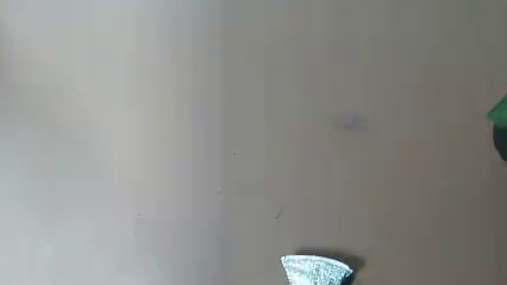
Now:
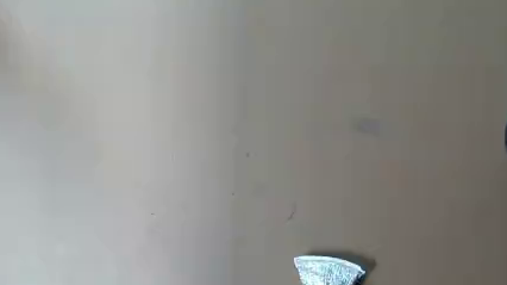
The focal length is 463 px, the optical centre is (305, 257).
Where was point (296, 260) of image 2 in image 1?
[283, 259]
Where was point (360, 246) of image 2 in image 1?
[348, 245]
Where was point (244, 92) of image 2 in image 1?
[229, 91]
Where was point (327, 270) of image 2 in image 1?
[315, 269]
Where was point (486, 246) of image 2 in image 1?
[474, 243]
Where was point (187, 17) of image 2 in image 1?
[170, 15]
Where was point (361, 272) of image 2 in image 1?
[348, 271]
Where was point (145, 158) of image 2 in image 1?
[131, 158]
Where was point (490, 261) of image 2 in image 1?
[479, 259]
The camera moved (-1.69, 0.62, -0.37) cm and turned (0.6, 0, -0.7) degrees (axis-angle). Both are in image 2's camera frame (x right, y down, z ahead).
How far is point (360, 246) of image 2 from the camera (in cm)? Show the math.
In image 1: (348, 245)
Lens distortion: small
Corrected for the turn = (348, 245) rotated by (-0.6, 0, 0.7) degrees = (348, 250)
Shift in x = 348 − 360 = -12 px
Pixels from centre = 348 − 305 = 43 px
Depth = (focal length × move right − pixels from centre × move ahead) / shift = (463 × (-1.69) − 43 × (-0.37)) / (-12) = (-782.47 − (-15.91)) / (-12) = -766.56 / (-12) = 63.9 cm
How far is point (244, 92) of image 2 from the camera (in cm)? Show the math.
In image 1: (229, 91)
Lens distortion: small
Corrected for the turn = (229, 91) rotated by (-0.6, 0, 0.7) degrees = (231, 96)
Shift in x = 231 − 244 = -13 px
Pixels from centre = 231 − 305 = -74 px
Depth = (focal length × move right − pixels from centre × move ahead) / shift = (463 × (-1.69) − (-74) × (-0.37)) / (-13) = (-782.47 − 27.38) / (-13) = -809.85 / (-13) = 62.3 cm
